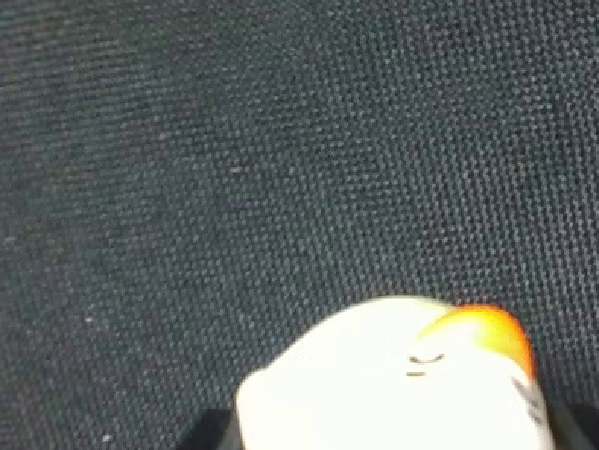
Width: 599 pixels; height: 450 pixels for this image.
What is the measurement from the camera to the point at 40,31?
19.9 centimetres

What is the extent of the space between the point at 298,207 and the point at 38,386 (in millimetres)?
72

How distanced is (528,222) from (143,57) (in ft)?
0.284

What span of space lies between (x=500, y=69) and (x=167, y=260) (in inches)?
3.20

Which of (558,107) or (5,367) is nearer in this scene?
(558,107)

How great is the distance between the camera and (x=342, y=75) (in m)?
0.190

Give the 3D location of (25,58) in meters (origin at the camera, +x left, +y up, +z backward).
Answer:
(0.057, 0.035, -0.201)

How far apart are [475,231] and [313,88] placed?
45mm

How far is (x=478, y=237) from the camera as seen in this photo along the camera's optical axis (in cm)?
19.0

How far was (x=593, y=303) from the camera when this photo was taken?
0.188 metres

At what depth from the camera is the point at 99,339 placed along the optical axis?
0.684ft

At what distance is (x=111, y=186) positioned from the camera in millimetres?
202

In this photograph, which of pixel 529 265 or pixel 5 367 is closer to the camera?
pixel 529 265

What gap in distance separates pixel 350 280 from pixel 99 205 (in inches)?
2.22

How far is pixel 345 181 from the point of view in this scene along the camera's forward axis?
0.193 meters

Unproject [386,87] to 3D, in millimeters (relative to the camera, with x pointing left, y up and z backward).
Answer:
(-18, 28, -189)

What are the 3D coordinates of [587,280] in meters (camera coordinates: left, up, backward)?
(-0.059, -0.011, -0.188)

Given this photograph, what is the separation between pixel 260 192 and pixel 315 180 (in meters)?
0.012

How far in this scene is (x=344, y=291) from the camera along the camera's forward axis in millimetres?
197

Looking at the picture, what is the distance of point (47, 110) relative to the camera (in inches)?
7.96
